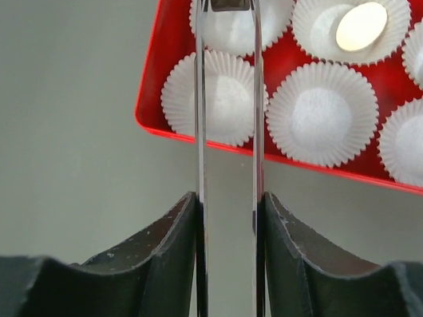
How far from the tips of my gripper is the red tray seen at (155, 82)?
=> 11.7 cm.
